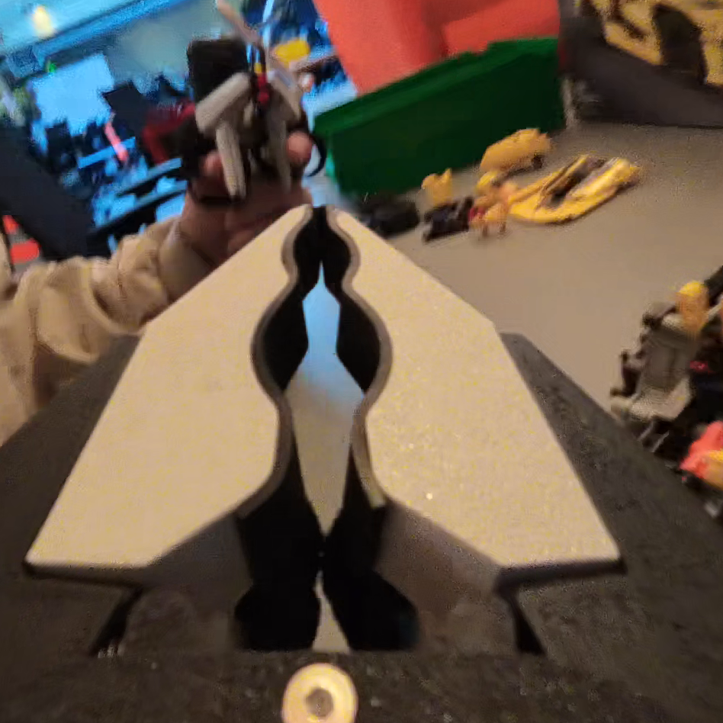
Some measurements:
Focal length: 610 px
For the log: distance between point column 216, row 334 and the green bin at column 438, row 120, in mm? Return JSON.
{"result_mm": 647}
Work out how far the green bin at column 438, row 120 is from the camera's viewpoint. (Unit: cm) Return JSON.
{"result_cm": 67.2}
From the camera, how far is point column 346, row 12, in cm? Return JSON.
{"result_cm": 98.3}
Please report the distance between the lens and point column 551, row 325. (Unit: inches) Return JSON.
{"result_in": 15.0}
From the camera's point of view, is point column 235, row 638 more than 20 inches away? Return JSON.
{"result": false}
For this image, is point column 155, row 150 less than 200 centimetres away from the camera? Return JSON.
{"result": false}
